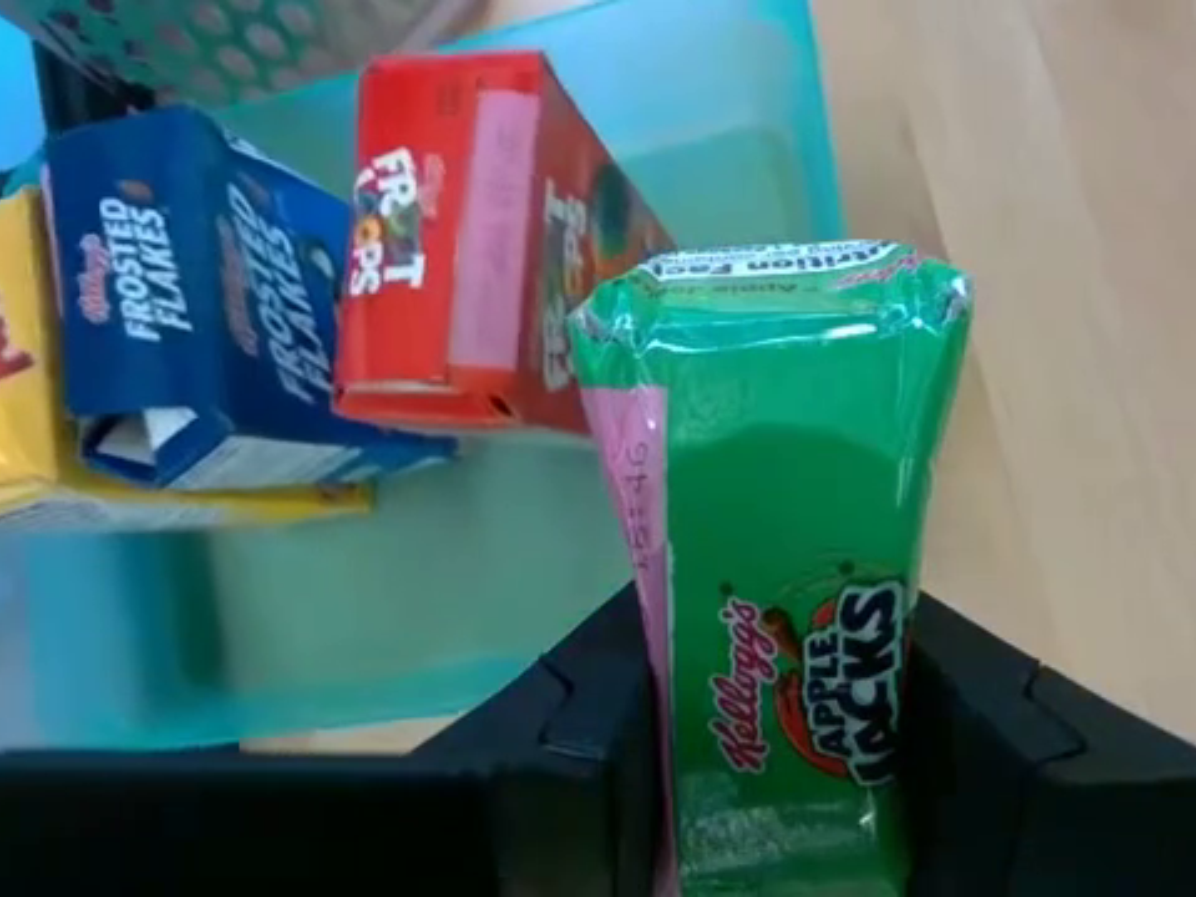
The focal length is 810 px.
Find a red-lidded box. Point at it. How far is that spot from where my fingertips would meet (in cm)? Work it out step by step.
Where the fingertips would meet: at (760, 597), depth ≈ 11.0 cm
Red-lidded box: at (504, 213), depth ≈ 14.9 cm
Ahead = object depth - fingertip depth = 14.9 - 11.0 = 3.9 cm
Right of the fingertips ≈ -4.4 cm
Down from the fingertips ≈ -6.4 cm
Total distance = √(ahead² + right² + down²) = √(3.9² + (-4.4)² + (-6.4)²) = 8.7 cm
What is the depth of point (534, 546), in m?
0.28
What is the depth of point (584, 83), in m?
0.29
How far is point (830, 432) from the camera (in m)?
0.06
